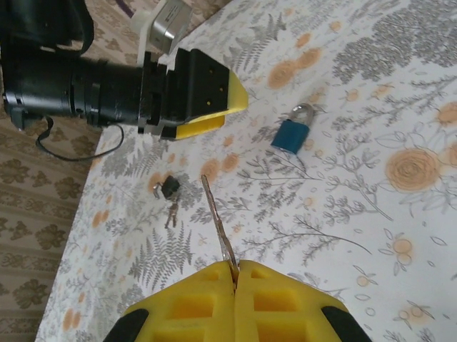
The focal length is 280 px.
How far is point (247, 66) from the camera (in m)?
0.451
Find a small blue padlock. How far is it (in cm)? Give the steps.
Position in the image: (293, 133)
Edge pixels: (283, 121), (308, 133)
Apparent span = √((308 − 283)² + (133 − 121)²) = 28 px
Actual span ≈ 3.4 cm
Distance = focal length × actual span / apparent span = 280 × 3.4 / 28 = 34.0 cm
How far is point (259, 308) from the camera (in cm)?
7.2
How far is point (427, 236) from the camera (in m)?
0.210
